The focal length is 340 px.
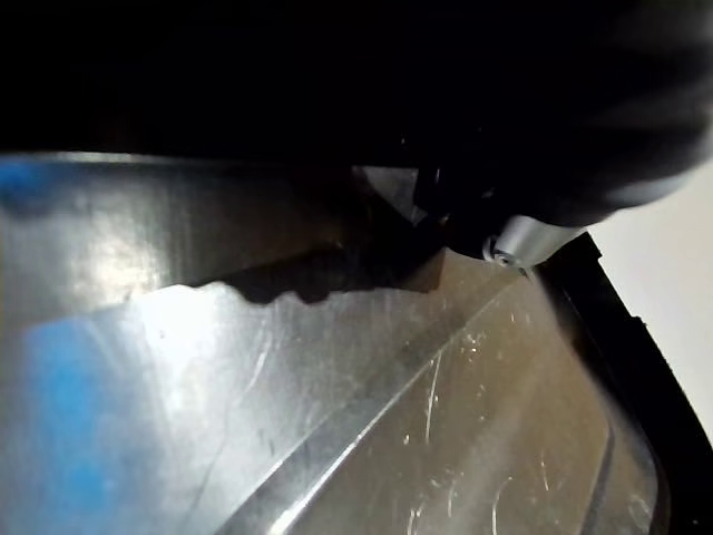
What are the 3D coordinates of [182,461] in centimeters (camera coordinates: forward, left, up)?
(6.3, 3.5, -3.5)

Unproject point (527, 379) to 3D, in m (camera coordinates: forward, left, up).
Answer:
(0.151, -0.072, -0.046)

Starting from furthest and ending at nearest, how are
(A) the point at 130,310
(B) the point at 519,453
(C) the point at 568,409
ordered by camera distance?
(C) the point at 568,409, (B) the point at 519,453, (A) the point at 130,310

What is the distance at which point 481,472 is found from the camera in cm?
11.8

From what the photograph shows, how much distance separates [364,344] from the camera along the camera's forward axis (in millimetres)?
95

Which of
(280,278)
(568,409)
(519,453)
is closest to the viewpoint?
(280,278)

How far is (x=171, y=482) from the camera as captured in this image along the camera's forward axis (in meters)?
0.062

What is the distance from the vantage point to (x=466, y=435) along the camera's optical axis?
0.381 feet

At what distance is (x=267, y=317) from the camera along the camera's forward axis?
0.078 metres

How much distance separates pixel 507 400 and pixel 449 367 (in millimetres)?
42

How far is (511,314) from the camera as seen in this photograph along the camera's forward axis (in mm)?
149

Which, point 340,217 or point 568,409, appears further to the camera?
point 568,409

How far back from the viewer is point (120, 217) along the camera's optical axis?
0.063m

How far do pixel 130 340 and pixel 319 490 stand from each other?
53 mm

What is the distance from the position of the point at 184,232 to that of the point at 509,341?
130 millimetres

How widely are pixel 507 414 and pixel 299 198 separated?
4.66 inches

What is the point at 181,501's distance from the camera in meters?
0.062

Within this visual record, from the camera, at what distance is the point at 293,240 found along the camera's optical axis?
86 mm

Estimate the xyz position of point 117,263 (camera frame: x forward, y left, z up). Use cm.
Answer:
(6.2, 4.6, 0.2)

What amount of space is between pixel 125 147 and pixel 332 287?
5.4cm

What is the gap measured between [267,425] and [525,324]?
0.124m

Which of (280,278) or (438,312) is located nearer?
(280,278)

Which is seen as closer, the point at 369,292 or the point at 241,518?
the point at 241,518
